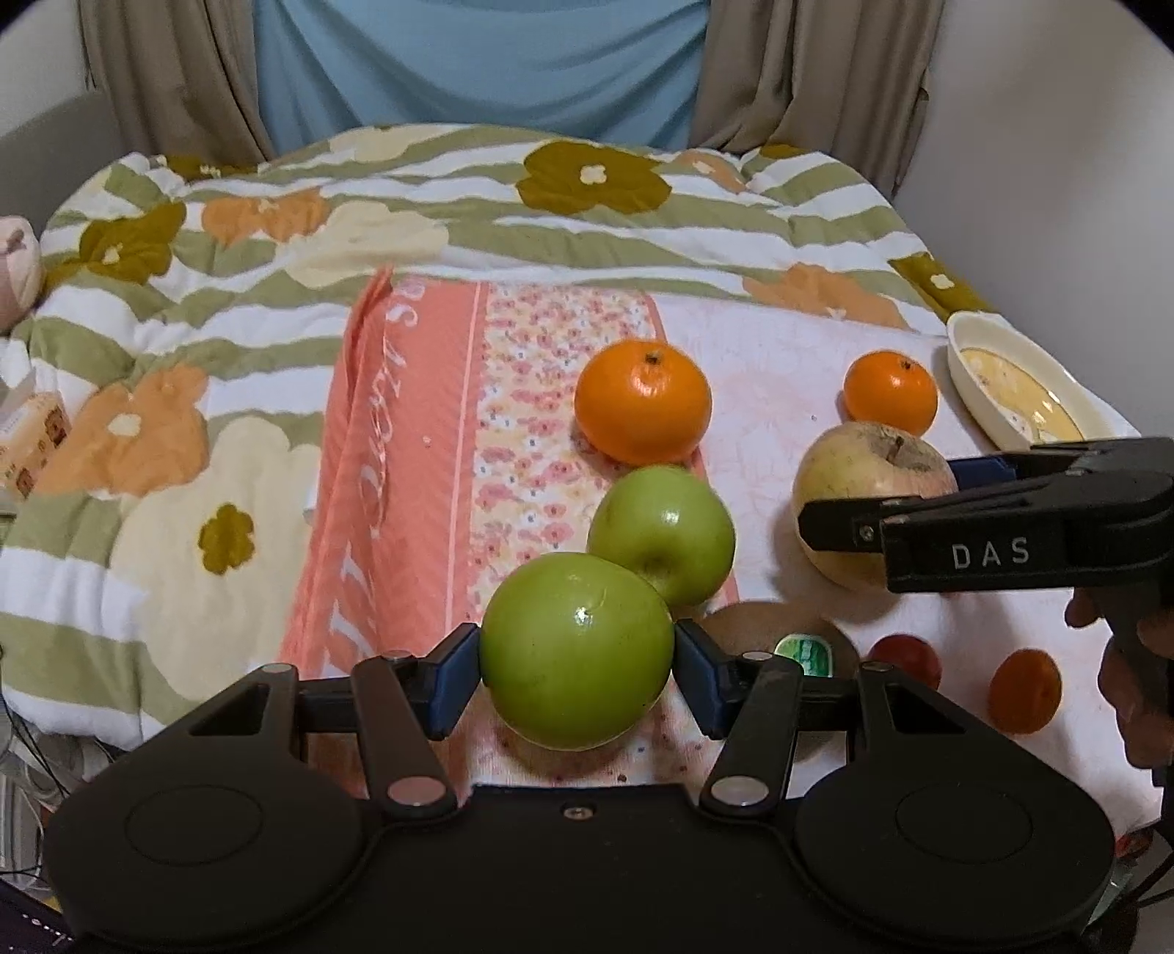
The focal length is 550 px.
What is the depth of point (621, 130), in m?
1.23
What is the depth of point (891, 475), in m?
0.18
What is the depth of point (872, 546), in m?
0.15
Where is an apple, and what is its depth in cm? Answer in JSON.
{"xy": [577, 637], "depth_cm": 12.7}
